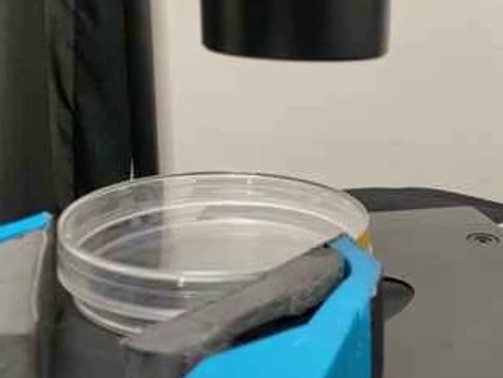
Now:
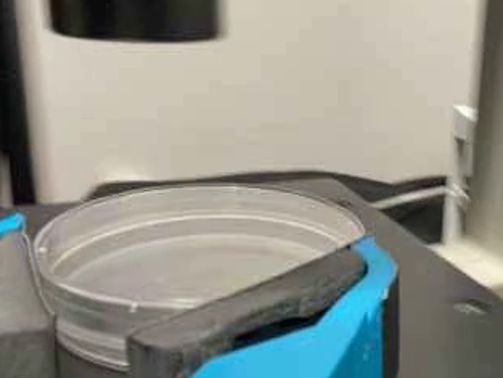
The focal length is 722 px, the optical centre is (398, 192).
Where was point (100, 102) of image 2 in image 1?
[223, 116]
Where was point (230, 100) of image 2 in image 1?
[347, 116]
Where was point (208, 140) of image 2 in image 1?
[324, 155]
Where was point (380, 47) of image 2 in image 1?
[500, 63]
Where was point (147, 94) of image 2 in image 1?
[267, 108]
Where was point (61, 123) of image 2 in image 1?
[186, 135]
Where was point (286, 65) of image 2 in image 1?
[404, 81]
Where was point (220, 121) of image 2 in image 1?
[337, 136]
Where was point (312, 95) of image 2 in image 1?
[429, 112]
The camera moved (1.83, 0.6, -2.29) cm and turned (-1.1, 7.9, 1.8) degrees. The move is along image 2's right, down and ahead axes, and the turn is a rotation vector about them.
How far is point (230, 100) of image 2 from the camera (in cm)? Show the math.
In image 1: (347, 116)
Lens distortion: small
With the camera's turn undone = (347, 116) rotated by (1.1, -7.9, -1.8) degrees = (242, 104)
Parallax in x = 242 - 230 = 12 px
Pixels from centre = 242 - 398 = -156 px
Depth = (focal length · move right - pixels from centre · move ahead) / parallax = (722 · 1.83 - (-156) · (-2.29)) / 12 = (1321.26 - 357.24) / 12 = 964.02 / 12 = 80.3 cm
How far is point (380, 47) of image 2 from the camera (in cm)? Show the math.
In image 1: (500, 63)
Lens distortion: small
With the camera's turn undone = (500, 63) rotated by (1.1, -7.9, -1.8) degrees = (396, 48)
Parallax in x = 396 - 380 = 16 px
Pixels from centre = 396 - 398 = -2 px
Depth = (focal length · move right - pixels from centre · move ahead) / parallax = (722 · 1.83 - (-2) · (-2.29)) / 16 = (1321.26 - 4.58) / 16 = 1316.68 / 16 = 82.3 cm
